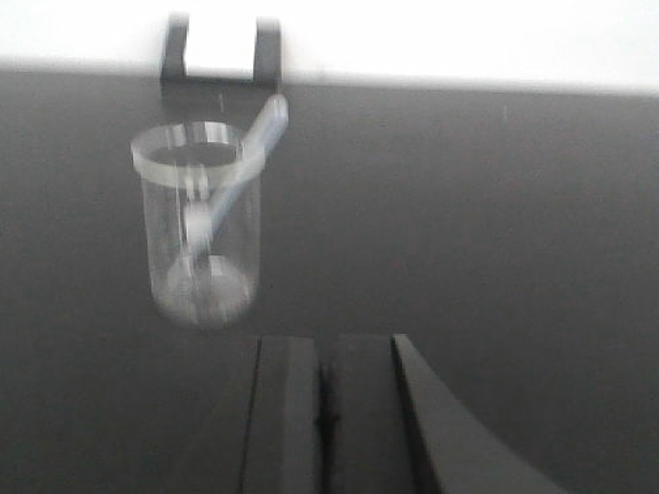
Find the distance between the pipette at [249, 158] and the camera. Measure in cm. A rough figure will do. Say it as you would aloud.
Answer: thirty-six centimetres
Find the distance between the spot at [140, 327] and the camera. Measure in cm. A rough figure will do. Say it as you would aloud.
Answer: thirty-eight centimetres
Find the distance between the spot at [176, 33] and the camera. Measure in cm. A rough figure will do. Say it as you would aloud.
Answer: eighty-one centimetres
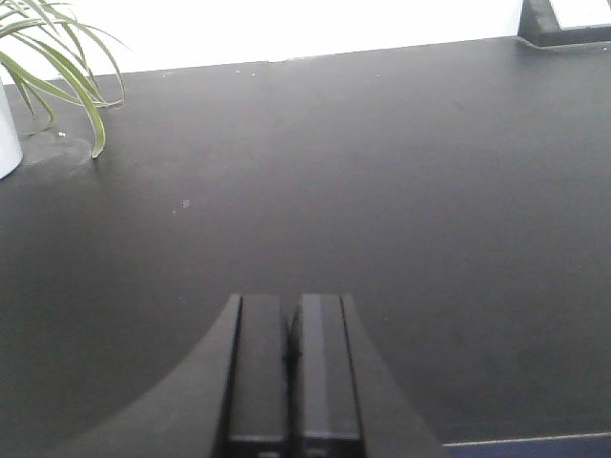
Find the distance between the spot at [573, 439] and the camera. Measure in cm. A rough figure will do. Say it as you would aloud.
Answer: twenty-three centimetres
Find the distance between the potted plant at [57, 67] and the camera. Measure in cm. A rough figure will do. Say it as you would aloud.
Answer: fifty-six centimetres
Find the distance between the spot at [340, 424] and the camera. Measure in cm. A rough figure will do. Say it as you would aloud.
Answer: eight centimetres
